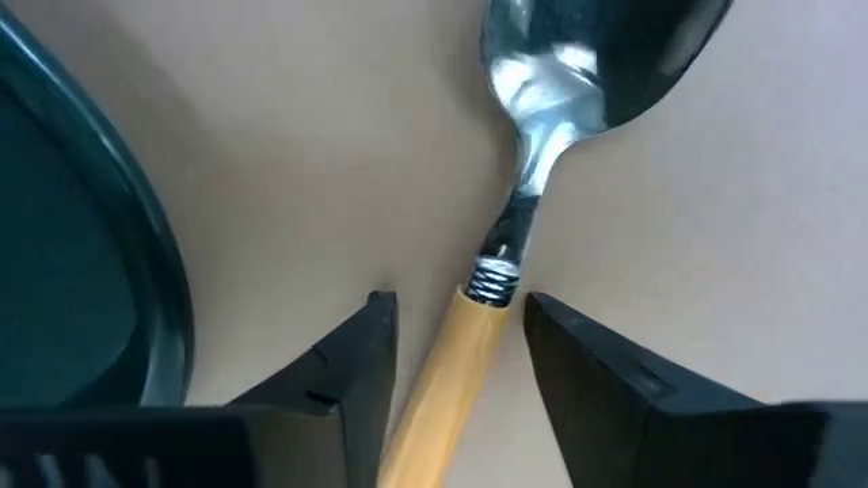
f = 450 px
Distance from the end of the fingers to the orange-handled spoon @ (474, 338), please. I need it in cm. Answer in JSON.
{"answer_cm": 1.1}
